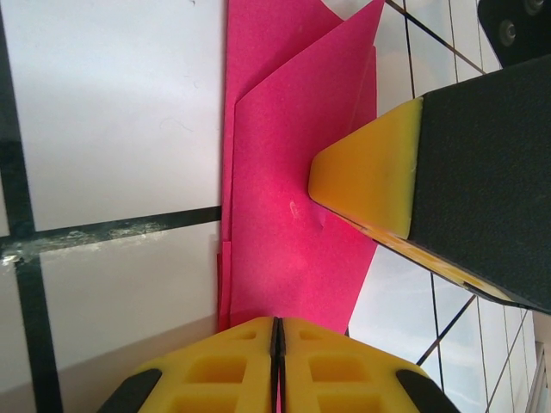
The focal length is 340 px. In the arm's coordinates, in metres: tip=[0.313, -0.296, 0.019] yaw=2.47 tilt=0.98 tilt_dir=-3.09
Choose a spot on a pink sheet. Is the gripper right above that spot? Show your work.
Pink sheet: pixel (301, 90)
Spot straight below the gripper: (253, 326)
Error right in the picture ≈ 0.014 m
Error up in the picture ≈ 0.076 m
Picture right, in the arm's axes = (cos(yaw), sin(yaw)) = (cos(2.47), sin(2.47)) = (-0.783, 0.622)
Picture up, in the arm's axes = (-sin(yaw), cos(yaw)) = (-0.622, -0.783)
Move = error right · picture right + error up · picture up = 0.014 · (-0.783, 0.622) + 0.076 · (-0.622, -0.783) = (-0.058, -0.051) m
Goal = tip + move = (0.313, -0.296) + (-0.058, -0.051) = (0.255, -0.347) m
Distance to move = √((-0.058)² + (-0.051)²) = 0.077 m
Lined up (within 0.02 m)? 0.077 ≥ 0.02, so no
